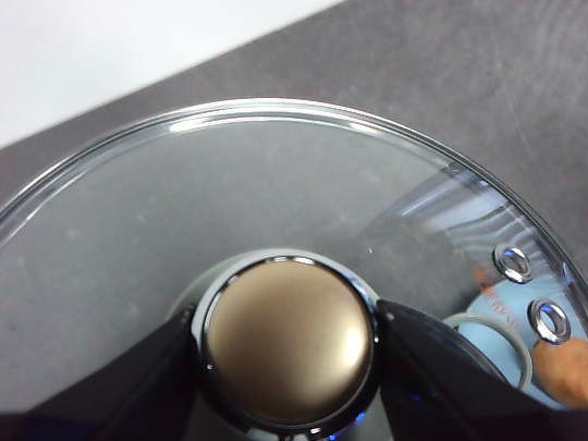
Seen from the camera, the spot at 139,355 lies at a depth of 99 millimeters.
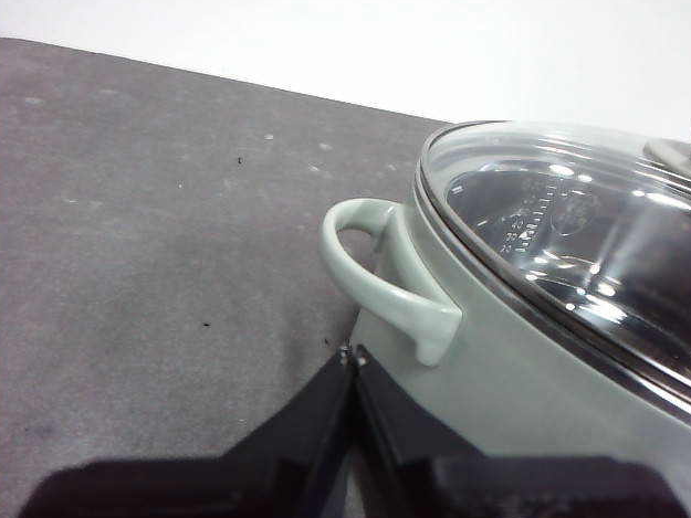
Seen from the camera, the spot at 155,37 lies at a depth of 691 millimeters.
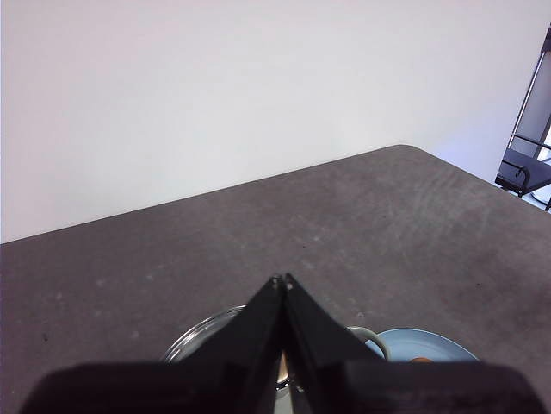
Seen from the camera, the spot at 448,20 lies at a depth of 1068 millimeters.
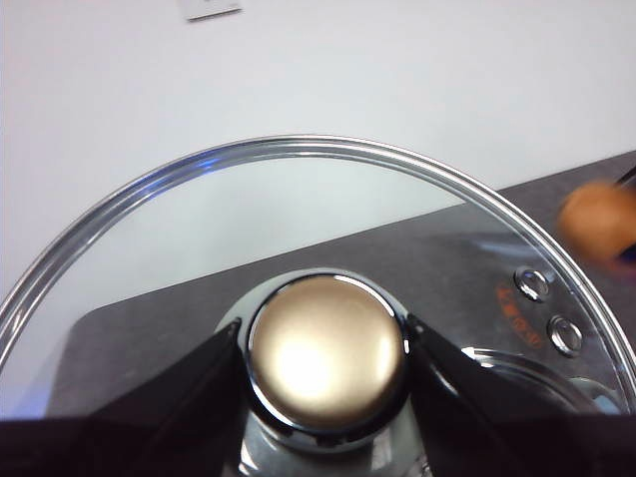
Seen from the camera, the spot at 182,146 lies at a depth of 797 millimeters.
